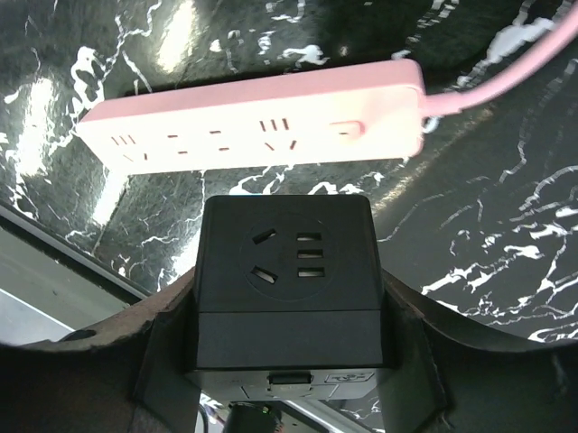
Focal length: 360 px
Q1. How far away does the surface at column 373, row 377 sit from the point where this was shot in centimetres?
A1. Approximately 10.1 cm.

Q2. How far away does the surface at column 387, row 29 sit from the point where this was shot in centimetres?
A2. Approximately 17.8 cm.

Q3. How far away does the surface at column 479, row 133 sit from the point where this was shot in centimetres?
A3. Approximately 19.7 cm.

